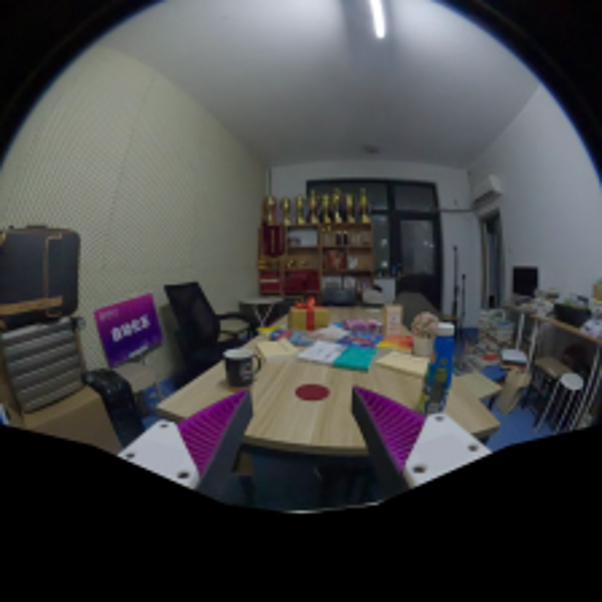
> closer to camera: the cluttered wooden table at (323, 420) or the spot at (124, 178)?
That's the cluttered wooden table at (323, 420).
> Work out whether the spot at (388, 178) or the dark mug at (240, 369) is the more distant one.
the spot at (388, 178)
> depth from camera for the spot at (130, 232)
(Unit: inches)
That's 53.6 inches.
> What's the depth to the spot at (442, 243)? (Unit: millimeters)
Roughly 3424 millimeters.
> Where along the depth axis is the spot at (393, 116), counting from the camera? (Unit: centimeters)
Roughly 197.2 centimeters from the viewpoint.
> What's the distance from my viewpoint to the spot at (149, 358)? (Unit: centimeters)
That's 161.5 centimeters.
